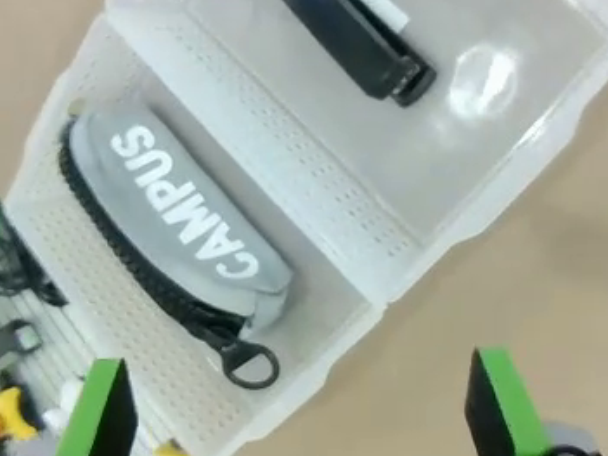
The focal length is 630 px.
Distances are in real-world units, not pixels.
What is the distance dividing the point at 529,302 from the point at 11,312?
755mm

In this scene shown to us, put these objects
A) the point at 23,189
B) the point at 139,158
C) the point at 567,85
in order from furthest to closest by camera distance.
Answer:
the point at 23,189 → the point at 139,158 → the point at 567,85

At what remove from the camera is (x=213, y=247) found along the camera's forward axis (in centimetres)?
45.5

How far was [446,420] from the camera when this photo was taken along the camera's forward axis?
43.9 cm

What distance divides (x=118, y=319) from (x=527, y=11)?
1.280ft

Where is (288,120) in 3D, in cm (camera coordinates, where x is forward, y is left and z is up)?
(44.2, 1.1, 7.6)

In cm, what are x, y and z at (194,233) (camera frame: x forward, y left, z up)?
(45.5, 7.9, -0.4)

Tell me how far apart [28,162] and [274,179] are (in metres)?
0.24

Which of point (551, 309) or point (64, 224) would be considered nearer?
point (551, 309)

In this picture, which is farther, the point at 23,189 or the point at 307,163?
the point at 23,189

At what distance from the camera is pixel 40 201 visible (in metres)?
0.54

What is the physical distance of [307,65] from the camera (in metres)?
0.43

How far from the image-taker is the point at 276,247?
0.48 metres

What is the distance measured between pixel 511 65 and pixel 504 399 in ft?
0.95

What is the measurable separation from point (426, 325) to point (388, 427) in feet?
0.30

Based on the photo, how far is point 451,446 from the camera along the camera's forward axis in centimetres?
44.1

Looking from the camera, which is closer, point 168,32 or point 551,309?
point 551,309

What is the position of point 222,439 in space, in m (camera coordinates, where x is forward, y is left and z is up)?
(0.482, 0.064, -0.169)

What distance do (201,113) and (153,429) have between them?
538 millimetres

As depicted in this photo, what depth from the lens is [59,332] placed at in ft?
2.73

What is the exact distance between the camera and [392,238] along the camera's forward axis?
1.334 ft

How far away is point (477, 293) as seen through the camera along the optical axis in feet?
1.34

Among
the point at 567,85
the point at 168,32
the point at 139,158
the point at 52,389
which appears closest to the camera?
the point at 567,85
